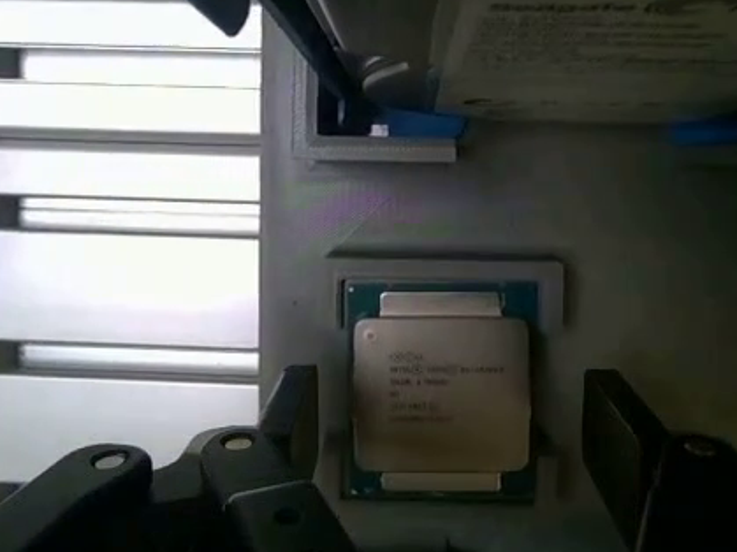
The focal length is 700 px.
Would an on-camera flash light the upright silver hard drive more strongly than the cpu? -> yes
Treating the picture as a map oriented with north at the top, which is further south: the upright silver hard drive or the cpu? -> the cpu
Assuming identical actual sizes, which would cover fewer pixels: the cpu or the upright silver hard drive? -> the cpu
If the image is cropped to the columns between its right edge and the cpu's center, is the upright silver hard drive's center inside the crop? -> yes
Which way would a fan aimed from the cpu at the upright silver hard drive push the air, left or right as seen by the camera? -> right
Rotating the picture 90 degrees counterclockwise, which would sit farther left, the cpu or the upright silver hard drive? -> the upright silver hard drive
